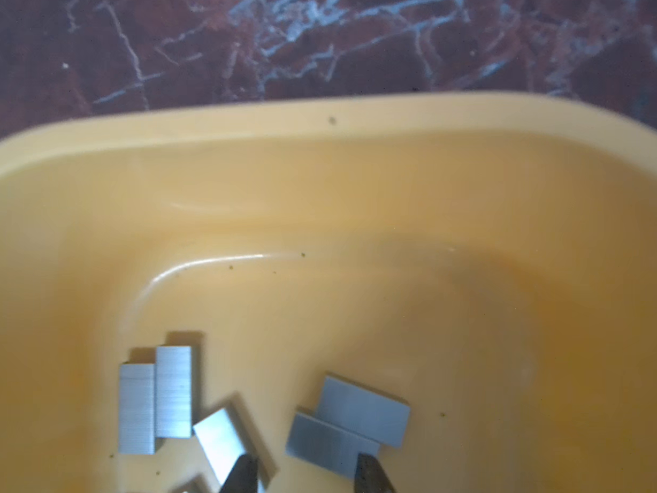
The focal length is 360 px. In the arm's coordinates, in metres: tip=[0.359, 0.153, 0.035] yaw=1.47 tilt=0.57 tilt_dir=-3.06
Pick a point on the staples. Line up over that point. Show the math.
Staples: at (359, 414)
Where the gripper would land: (304, 445)
Error right in the picture ≈ 0.016 m
Error up in the picture ≈ 0.010 m
Picture right, in the arm's axes = (cos(yaw), sin(yaw)) = (cos(1.47), sin(1.47)) = (0.101, 0.995)
Picture up, in the arm's axes = (-sin(yaw), cos(yaw)) = (-0.995, 0.101)
Move = error right × picture right + error up × picture up = 0.016 × (0.101, 0.995) + 0.010 × (-0.995, 0.101) = (-0.008, 0.017) m
Goal = tip + move = (0.359, 0.153) + (-0.008, 0.017) = (0.351, 0.170) m
Length of the move = √((-0.008)² + 0.017²) = 0.019 m
Lined up already (within 0.02 m)? 0.019 < 0.02, so yes
